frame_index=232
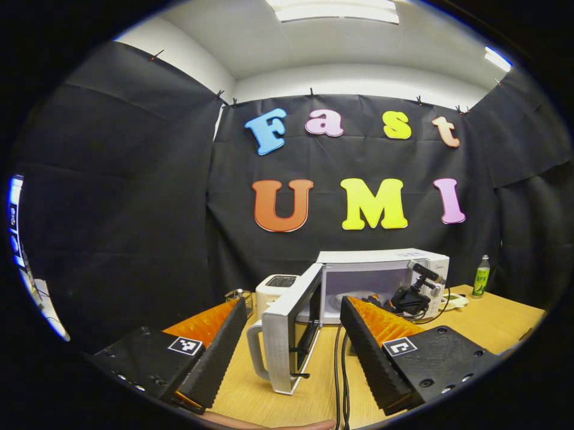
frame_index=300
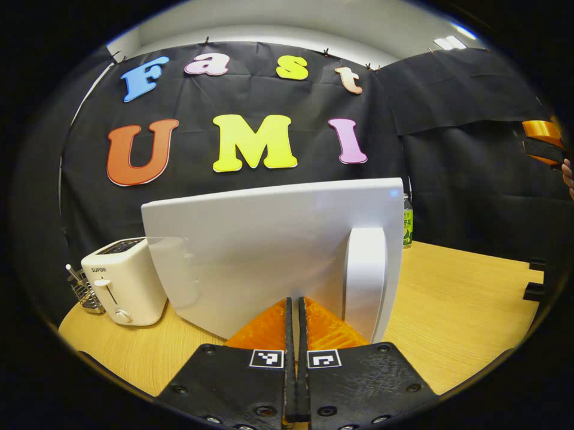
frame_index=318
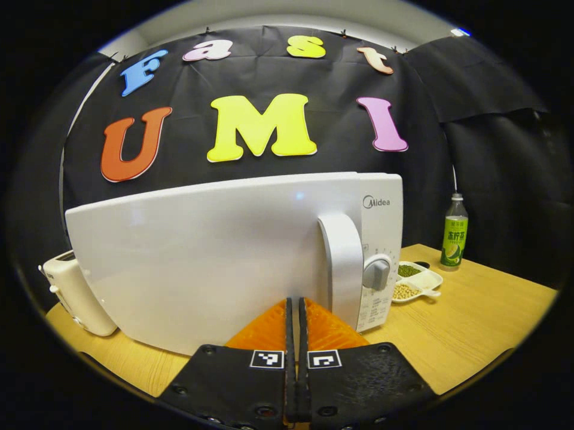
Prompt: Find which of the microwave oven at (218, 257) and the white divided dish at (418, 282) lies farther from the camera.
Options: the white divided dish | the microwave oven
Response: the white divided dish

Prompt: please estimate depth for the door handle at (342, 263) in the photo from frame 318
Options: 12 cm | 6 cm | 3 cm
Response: 12 cm

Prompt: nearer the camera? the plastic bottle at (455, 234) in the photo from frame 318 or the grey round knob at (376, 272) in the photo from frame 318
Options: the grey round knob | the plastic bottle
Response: the grey round knob

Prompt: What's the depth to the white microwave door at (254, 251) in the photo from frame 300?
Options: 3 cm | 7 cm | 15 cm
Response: 15 cm

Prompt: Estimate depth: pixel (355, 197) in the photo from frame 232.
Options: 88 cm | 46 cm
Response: 88 cm

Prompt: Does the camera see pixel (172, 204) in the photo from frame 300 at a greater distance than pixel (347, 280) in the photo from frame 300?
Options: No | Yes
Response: Yes

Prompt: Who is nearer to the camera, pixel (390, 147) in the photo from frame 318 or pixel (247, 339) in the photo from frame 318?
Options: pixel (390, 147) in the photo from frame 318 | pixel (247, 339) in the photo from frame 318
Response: pixel (247, 339) in the photo from frame 318

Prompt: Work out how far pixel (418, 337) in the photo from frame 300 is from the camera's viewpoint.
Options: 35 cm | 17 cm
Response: 17 cm

